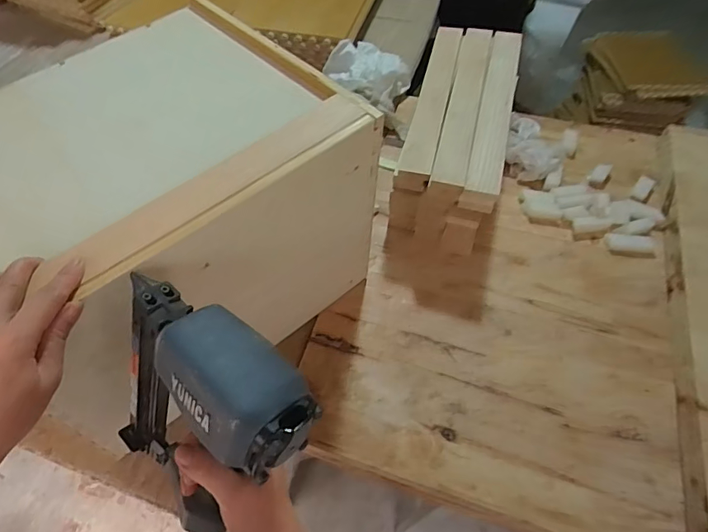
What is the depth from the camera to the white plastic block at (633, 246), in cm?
64.6
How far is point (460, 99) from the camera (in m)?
0.657
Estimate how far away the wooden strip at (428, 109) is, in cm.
68.9
